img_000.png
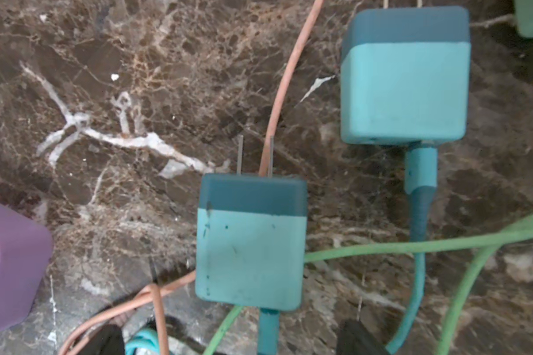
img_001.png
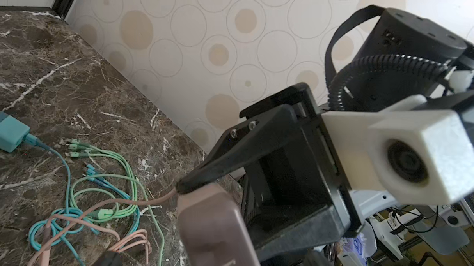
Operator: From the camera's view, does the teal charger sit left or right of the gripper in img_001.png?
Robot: Left
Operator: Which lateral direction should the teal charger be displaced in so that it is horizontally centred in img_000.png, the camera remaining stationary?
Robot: Left
